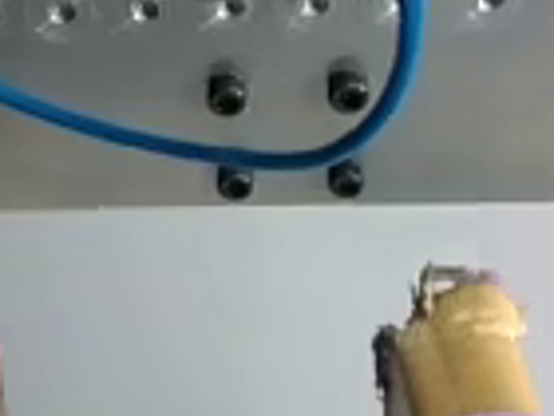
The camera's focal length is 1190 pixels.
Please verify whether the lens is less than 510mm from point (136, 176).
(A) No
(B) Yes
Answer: (B) Yes
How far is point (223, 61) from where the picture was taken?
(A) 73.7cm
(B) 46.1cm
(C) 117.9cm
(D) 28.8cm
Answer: (D) 28.8cm
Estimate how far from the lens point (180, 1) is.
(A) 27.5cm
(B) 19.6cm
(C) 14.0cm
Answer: (A) 27.5cm
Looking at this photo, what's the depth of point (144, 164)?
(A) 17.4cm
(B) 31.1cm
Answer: (B) 31.1cm
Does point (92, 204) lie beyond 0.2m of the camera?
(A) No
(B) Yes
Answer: (B) Yes
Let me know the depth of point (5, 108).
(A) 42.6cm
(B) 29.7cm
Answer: (B) 29.7cm
